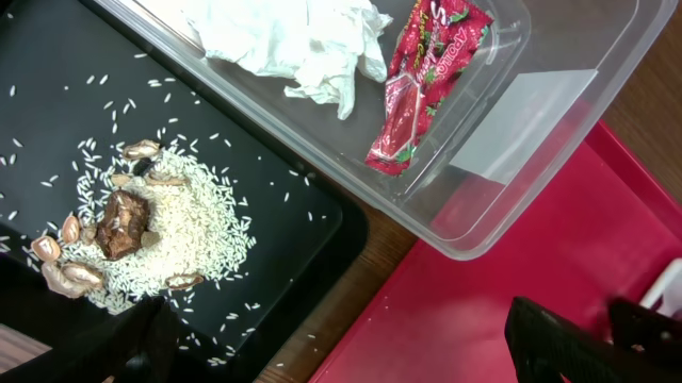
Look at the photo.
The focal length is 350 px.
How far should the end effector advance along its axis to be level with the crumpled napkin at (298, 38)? Around 15.2 cm forward.
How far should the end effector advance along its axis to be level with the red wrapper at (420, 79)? Around 17.5 cm forward.
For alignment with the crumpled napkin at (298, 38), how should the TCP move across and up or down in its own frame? Move 2.3 cm left and 6.3 cm up.
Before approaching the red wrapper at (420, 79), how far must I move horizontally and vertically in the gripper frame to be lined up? It's 5.6 cm right and 3.7 cm up in the gripper's frame.
